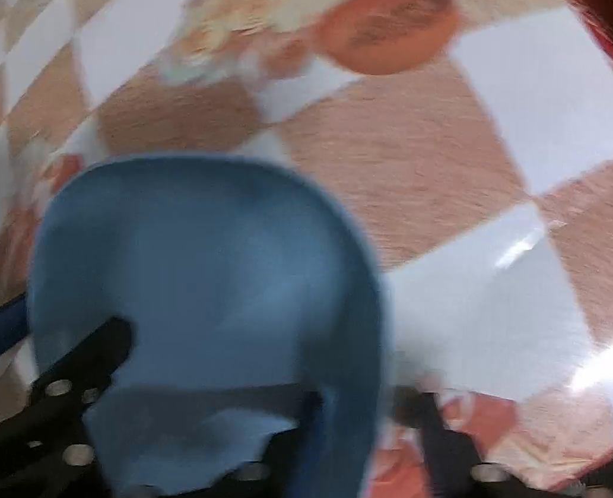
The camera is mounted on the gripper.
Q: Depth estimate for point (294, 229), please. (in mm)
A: 121 mm
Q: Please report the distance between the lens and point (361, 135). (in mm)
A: 125 mm
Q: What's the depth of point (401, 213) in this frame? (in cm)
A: 12 cm
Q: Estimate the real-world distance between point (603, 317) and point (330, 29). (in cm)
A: 16 cm
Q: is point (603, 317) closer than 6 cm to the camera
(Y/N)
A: N
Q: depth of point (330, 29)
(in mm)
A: 125 mm
